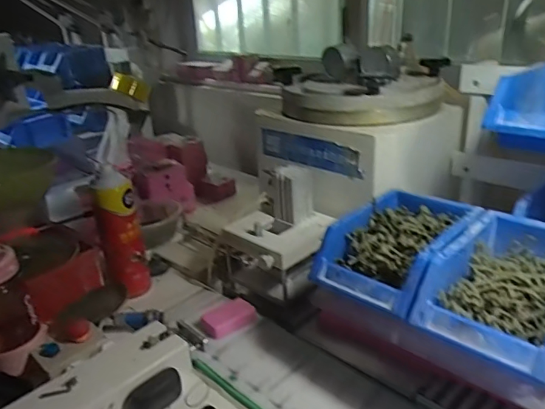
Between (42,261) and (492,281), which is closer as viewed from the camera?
(492,281)

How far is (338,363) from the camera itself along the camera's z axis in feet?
1.915

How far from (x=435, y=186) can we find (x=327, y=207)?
0.187 metres

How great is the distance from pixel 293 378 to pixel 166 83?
3.804 feet

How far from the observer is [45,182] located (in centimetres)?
87.9

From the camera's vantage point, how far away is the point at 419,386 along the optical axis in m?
0.546

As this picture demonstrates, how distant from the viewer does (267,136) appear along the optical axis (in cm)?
76.3

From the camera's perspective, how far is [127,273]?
2.395 ft

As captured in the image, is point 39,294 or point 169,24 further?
point 169,24

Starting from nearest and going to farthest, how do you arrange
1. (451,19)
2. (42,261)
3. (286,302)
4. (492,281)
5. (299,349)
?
(492,281)
(299,349)
(286,302)
(42,261)
(451,19)

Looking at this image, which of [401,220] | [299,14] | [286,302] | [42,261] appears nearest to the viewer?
[401,220]

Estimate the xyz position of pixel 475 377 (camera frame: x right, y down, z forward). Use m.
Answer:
(0.180, 0.154, 0.418)

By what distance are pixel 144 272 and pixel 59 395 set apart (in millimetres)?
268

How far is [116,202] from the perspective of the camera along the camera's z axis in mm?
697

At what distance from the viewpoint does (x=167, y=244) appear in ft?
2.987

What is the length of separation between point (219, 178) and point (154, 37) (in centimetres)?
79.1

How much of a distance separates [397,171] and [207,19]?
1099 mm

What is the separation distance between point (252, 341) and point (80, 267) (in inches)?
11.51

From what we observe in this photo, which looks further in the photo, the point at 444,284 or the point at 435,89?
the point at 435,89

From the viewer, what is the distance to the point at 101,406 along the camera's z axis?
51.3 centimetres

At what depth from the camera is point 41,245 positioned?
773 millimetres

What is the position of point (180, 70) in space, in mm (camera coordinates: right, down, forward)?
(-297, -433, 1517)

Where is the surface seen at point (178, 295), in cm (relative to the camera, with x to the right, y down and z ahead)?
(-15.5, 15.0, 77.8)
